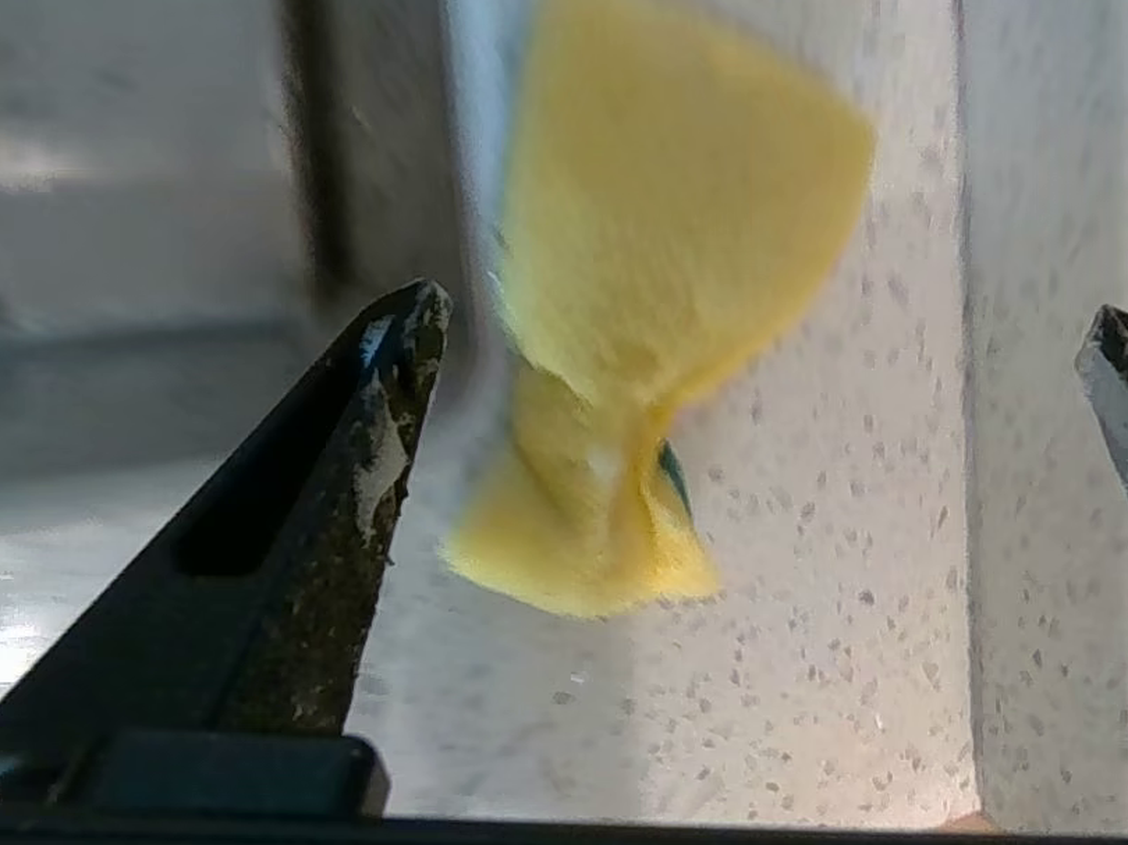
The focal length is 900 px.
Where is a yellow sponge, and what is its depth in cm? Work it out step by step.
Pixel: (691, 155)
Opposite edges: (585, 616), (719, 24)
Apparent size = √((719 − 585)² + (616 − 24)²) = 607 px
True size ≈ 10.4 cm
Distance from the camera = focal length × true size ÷ apparent size = 900 × 10.4 ÷ 607 = 15.4 cm
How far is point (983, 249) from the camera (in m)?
0.185
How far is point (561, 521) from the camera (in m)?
0.147
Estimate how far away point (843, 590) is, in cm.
18.3
